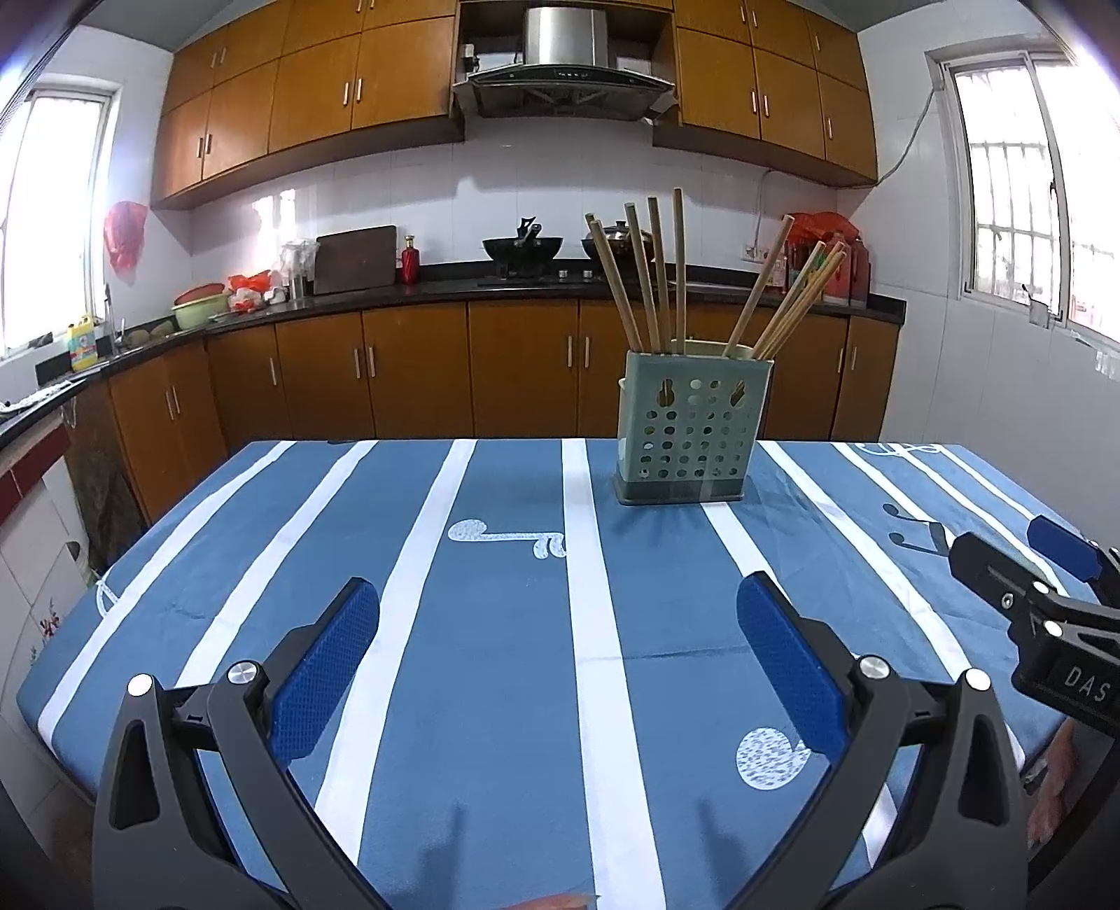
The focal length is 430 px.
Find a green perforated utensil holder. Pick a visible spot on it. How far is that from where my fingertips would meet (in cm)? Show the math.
Where the fingertips would meet: pixel (557, 567), depth ≈ 13.1 cm
Green perforated utensil holder: pixel (690, 412), depth ≈ 36.1 cm
Forward = object depth - fingertip depth = 36.1 - 13.1 = 23.0 cm
Right of the fingertips ≈ 11.4 cm
Down from the fingertips ≈ -7.1 cm
Distance = √(forward² + right² + down²) = √(23.0² + 11.4² + (-7.1)²) = 26.6 cm
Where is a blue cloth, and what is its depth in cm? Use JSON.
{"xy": [476, 807], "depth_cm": 14.5}
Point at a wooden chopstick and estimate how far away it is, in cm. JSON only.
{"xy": [631, 339], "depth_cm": 33.0}
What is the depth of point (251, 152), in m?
1.132
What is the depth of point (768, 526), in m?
0.357
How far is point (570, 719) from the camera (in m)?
0.195
